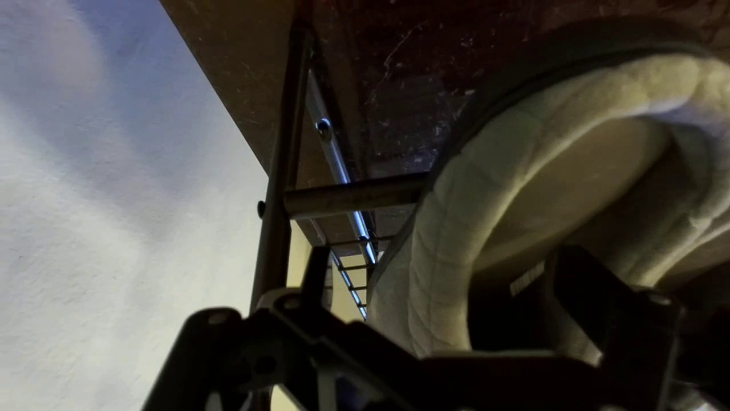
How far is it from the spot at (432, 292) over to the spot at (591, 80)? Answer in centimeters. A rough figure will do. 9 cm
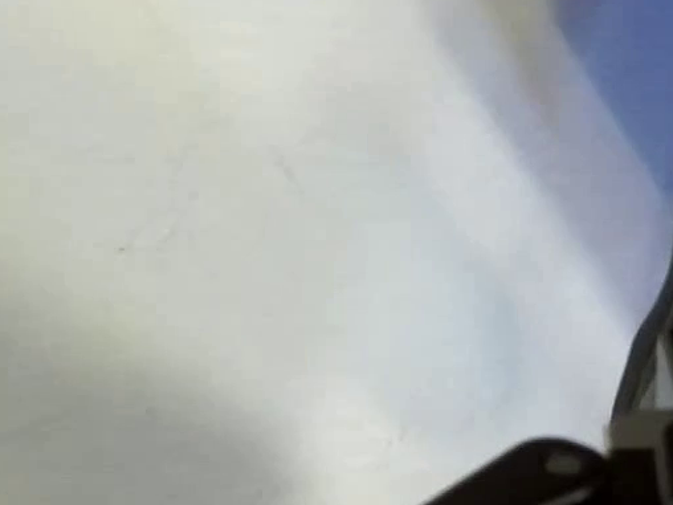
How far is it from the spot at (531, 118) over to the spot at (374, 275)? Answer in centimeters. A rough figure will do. 25 cm
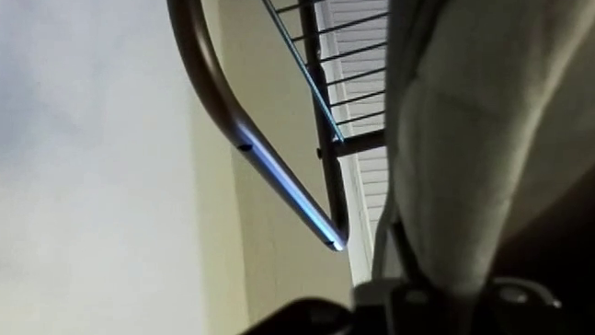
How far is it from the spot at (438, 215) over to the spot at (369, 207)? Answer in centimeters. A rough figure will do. 154 cm
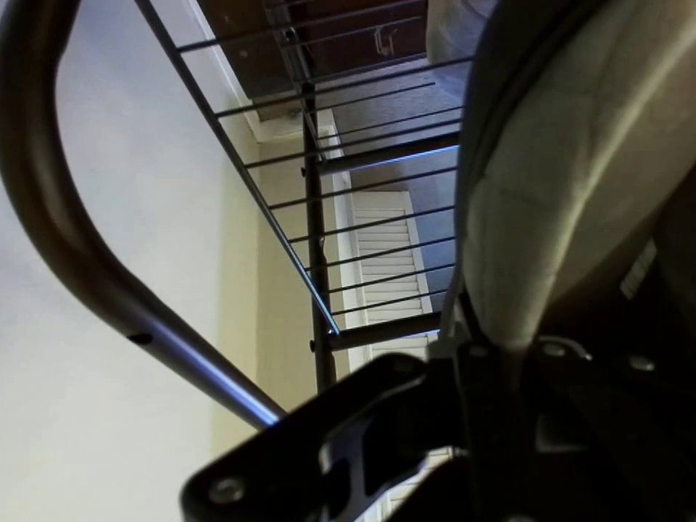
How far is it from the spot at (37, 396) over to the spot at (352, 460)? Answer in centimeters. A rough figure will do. 56 cm
